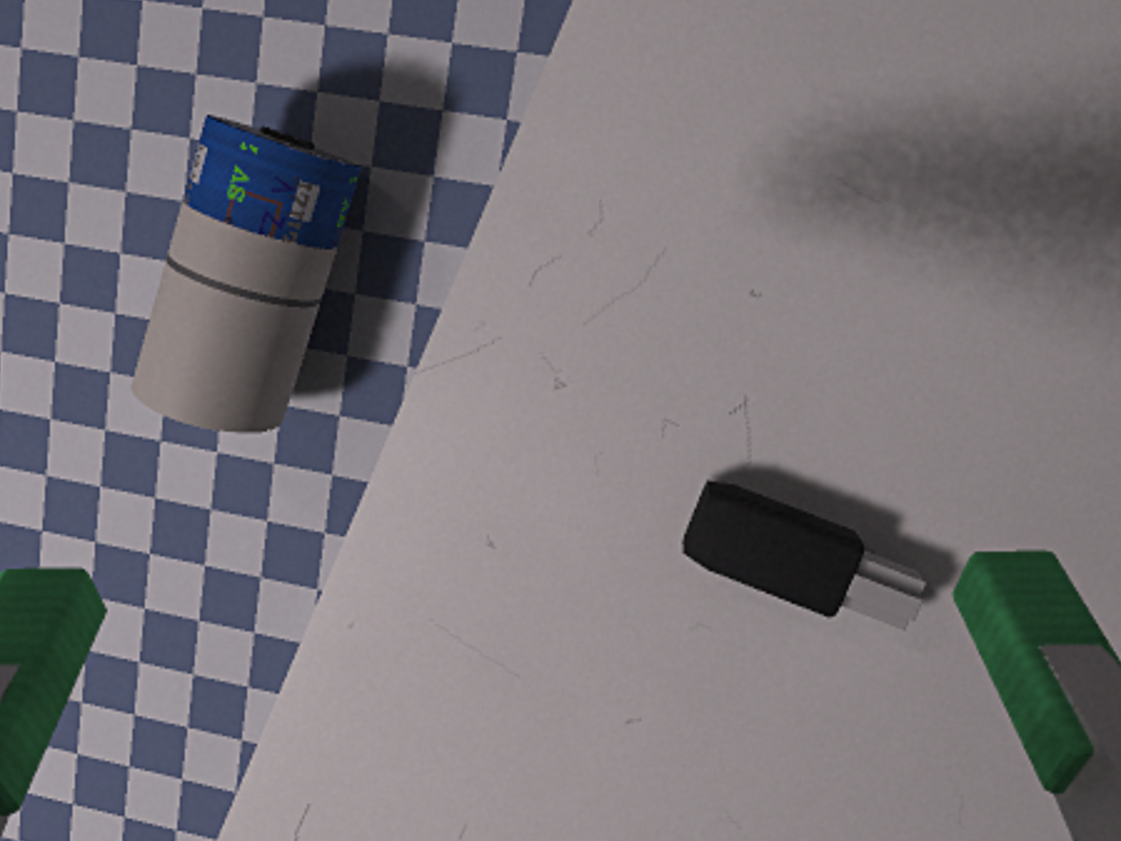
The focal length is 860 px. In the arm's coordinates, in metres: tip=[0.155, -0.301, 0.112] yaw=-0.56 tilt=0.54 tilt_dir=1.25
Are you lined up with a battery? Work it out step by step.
Battery: at (243, 278)
Going straight down, the gripper lands at: (590, 408)
Error right in the image ≈ -0.067 m
Error up in the image ≈ 0.032 m
Image right, in the arm's axes = (cos(yaw), sin(yaw)) = (cos(-0.56), sin(-0.56)) = (0.847, -0.531)
Image up, in the arm's axes = (-sin(yaw), cos(yaw)) = (0.531, 0.847)
Move = error right × image right + error up × image up = -0.067 × (0.847, -0.531) + 0.032 × (0.531, 0.847) = (-0.040, 0.063) m
New position = tip + move = (0.155, -0.301) + (-0.040, 0.063) = (0.115, -0.238) m
Distance to move = √((-0.040)² + 0.063²) = 0.075 m
Lined up (within 0.02 m)? 0.075 ≥ 0.02, so no
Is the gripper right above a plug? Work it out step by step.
Plug: at (797, 557)
Going straight down, the gripper lands at: (590, 408)
Error right in the image ≈ 0.045 m
Error up in the image ≈ -0.028 m
Image right, in the arm's axes = (cos(yaw), sin(yaw)) = (cos(-0.56), sin(-0.56)) = (0.847, -0.531)
Image up, in the arm's axes = (-sin(yaw), cos(yaw)) = (0.531, 0.847)
Move = error right × image right + error up × image up = 0.045 × (0.847, -0.531) + (-0.028) × (0.531, 0.847) = (0.023, -0.048) m
New position = tip + move = (0.155, -0.301) + (0.023, -0.048) = (0.178, -0.349) m
Distance to move = √(0.023² + (-0.048)²) = 0.053 m
Lined up (within 0.02 m)? 0.053 ≥ 0.02, so no
